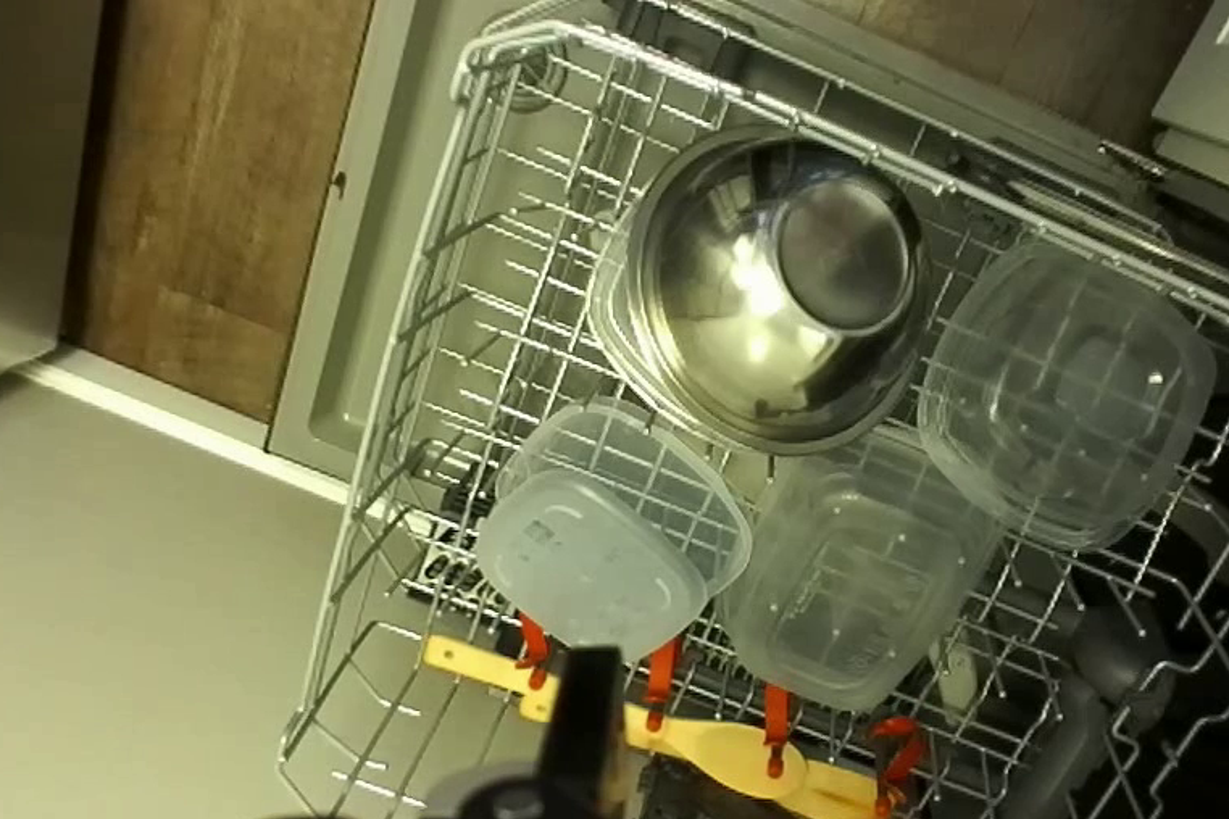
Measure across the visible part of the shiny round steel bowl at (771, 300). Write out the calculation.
Real size ≈ 17.4 cm
Edge pixels: (626, 248), (922, 337)
Apparent size = √((922 − 626)² + (337 − 248)²) = 309 px
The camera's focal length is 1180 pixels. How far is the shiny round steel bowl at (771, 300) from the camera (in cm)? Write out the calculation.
Distance from the camera = focal length × real size ÷ apparent size = 1180 × 17.4 ÷ 309 = 66.4 cm
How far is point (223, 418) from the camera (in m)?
1.45
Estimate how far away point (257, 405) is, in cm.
154.7
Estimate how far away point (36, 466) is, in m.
1.20
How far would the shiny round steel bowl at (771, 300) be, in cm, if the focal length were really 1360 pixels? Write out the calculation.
Distance from the camera = focal length × real size ÷ apparent size = 1360 × 17.4 ÷ 309 = 76.6 cm
